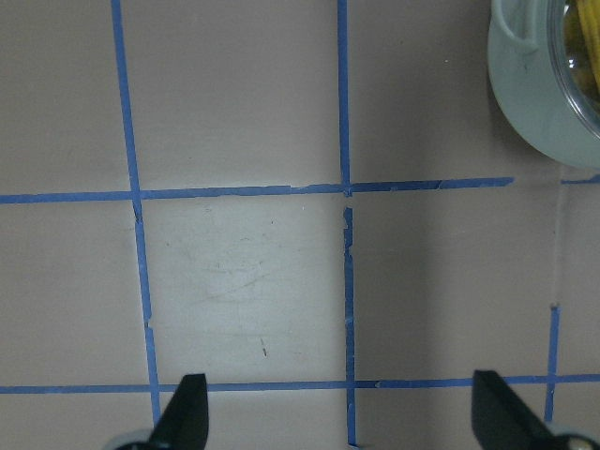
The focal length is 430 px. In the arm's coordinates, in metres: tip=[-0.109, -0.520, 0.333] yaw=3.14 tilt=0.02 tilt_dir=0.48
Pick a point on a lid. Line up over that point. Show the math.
Lid: pixel (574, 19)
Going straight down, the gripper lands at: (320, 240)
Offset right in the image ≈ 0.233 m
Offset up in the image ≈ 0.210 m
Image right, in the arm's axes = (cos(yaw), sin(yaw)) = (cos(3.14), sin(3.14)) = (-1.000, 0.002)
Image up, in the arm's axes = (-sin(yaw), cos(yaw)) = (-0.002, -1.000)
Move = offset right × image right + offset up × image up = 0.233 × (-1.000, 0.002) + 0.210 × (-0.002, -1.000) = (-0.233, -0.210) m
Goal = tip + move = (-0.109, -0.520) + (-0.233, -0.210) = (-0.342, -0.730) m
Length of the move = √((-0.233)² + (-0.210)²) = 0.314 m
Lined up before moving (within 0.02 m)? 0.314 ≥ 0.02, so no
